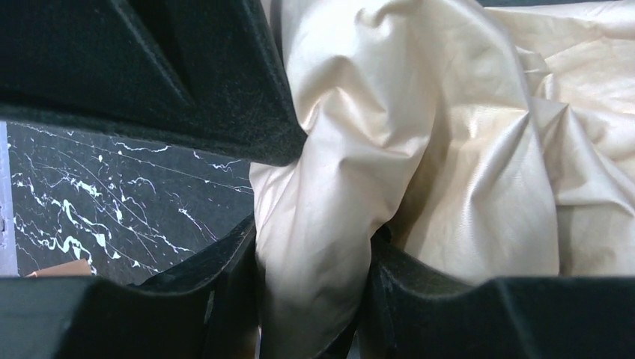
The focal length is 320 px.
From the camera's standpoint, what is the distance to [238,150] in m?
0.085

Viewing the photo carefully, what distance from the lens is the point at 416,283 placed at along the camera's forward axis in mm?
74

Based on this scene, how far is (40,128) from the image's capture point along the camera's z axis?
0.365 metres

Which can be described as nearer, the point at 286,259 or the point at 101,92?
the point at 101,92

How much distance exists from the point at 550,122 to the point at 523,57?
0.026 metres

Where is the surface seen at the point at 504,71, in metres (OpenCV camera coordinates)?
(0.059, -0.034, 0.098)

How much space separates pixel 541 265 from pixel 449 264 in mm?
29

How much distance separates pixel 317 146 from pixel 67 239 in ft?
1.283

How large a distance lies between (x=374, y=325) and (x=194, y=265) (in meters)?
0.055

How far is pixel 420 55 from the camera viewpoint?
93mm

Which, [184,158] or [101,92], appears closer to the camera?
[101,92]

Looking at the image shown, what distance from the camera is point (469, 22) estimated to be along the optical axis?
97 millimetres

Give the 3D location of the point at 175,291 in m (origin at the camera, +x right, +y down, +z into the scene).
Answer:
(-0.027, 0.021, 0.063)

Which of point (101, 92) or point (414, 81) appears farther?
point (414, 81)

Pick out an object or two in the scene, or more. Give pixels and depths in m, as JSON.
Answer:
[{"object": "umbrella", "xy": [449, 149], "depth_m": 0.103}]

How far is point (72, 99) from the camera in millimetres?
60

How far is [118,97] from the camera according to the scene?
0.065 meters

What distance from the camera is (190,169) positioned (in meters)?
0.225
